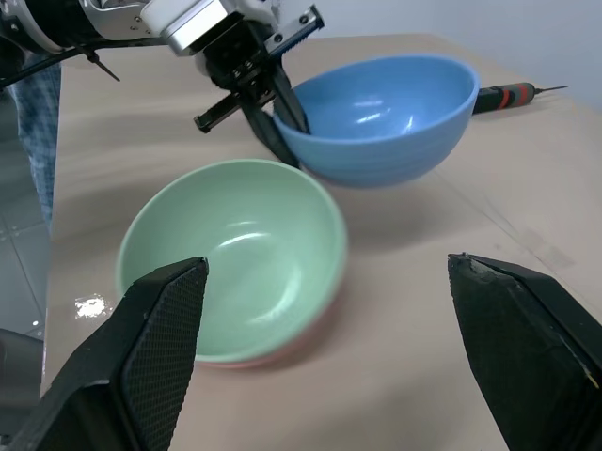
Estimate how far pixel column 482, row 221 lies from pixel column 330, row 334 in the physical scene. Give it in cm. 20.7 cm
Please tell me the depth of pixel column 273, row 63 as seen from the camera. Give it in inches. 10.5 in
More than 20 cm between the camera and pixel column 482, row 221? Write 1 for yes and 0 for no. 1
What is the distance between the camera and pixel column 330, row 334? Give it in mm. 256 mm
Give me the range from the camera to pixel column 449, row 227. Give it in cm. 35.1 cm
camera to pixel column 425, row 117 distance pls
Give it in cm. 30.5 cm
